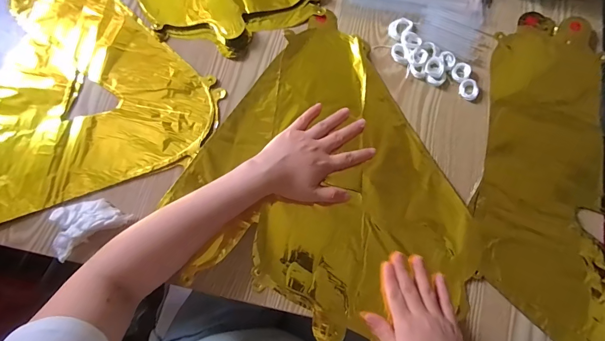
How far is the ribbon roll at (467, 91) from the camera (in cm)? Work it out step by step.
Edge pixels: (469, 78), (469, 101)
True span: about 3.2 cm
Span in the image = 101 - 78 = 23 px
Focal length: about 340 px
Distance = focal length * true span / span in the image = 340 * 3.2 / 23 = 47.3 cm
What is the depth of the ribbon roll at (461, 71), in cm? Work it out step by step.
Edge pixels: (450, 72), (471, 72)
True span: about 2.9 cm
Span in the image = 471 - 450 = 21 px
Distance = focal length * true span / span in the image = 340 * 2.9 / 21 = 47.0 cm
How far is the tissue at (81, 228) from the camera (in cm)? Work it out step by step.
Edge pixels: (58, 259), (133, 214)
True span: about 10.5 cm
Span in the image = sqrt((133 - 58)^2 + (259 - 214)^2) = 87 px
Distance = focal length * true span / span in the image = 340 * 10.5 / 87 = 41.0 cm
